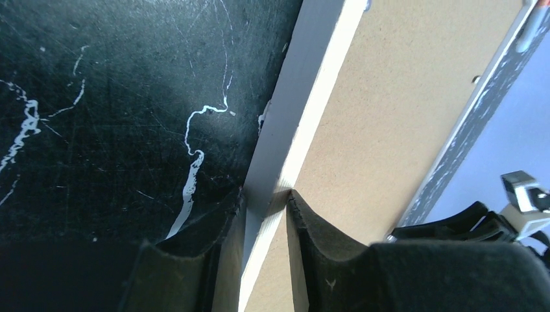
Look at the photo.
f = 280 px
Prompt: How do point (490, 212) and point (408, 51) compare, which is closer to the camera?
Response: Point (408, 51).

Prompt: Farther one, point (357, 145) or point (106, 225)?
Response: Point (357, 145).

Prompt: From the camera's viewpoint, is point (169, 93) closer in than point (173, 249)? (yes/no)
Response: No.

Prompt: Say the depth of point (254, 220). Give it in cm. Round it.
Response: ~14 cm.

